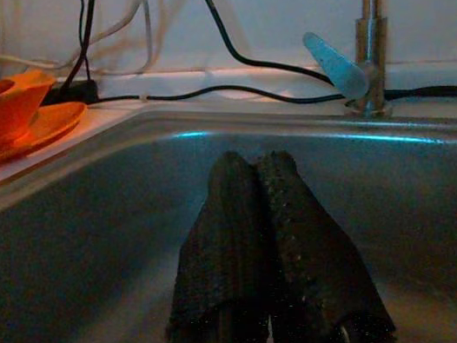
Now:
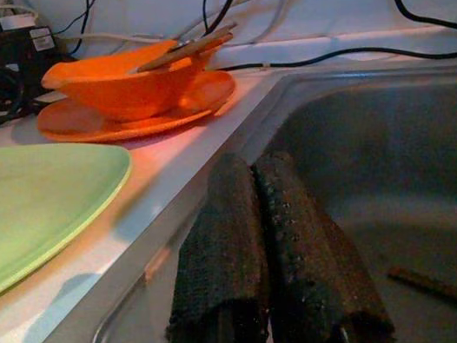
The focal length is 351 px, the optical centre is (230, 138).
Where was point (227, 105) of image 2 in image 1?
[58, 146]
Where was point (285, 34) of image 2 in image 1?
[165, 66]
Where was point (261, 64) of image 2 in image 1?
[138, 97]
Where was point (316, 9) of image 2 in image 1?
[189, 42]
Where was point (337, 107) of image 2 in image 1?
[170, 154]
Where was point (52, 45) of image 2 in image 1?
out of view
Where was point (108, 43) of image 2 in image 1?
[15, 66]
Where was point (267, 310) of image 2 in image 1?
on the gripper
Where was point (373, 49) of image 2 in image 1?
[240, 88]
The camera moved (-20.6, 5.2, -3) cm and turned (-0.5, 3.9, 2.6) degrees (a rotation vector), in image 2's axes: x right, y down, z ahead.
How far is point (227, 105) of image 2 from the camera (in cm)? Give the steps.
In image 1: (58, 146)
Lens distortion: small
Corrected for the turn = (58, 146) rotated by (0.5, -3.9, -2.6) degrees = (28, 152)
Disparity in x = 28 - 227 = -199 px
Pixels from centre = 28 - 230 = -202 px
Depth = (focal length * move right - pixels from centre * move ahead) / disparity = (351 * (-20.6) - (-202) * (-3)) / (-199) = (-7230.6 - 606) / (-199) = -7836.6 / (-199) = 39.4 cm
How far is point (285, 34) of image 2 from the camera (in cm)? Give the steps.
In image 1: (165, 66)
Lens distortion: small
Corrected for the turn = (165, 66) rotated by (0.5, -3.9, -2.6) degrees = (136, 65)
Disparity in x = 136 - 285 = -149 px
Pixels from centre = 136 - 230 = -94 px
Depth = (focal length * move right - pixels from centre * move ahead) / disparity = (351 * (-20.6) - (-94) * (-3)) / (-149) = (-7230.6 - 282) / (-149) = -7512.6 / (-149) = 50.4 cm
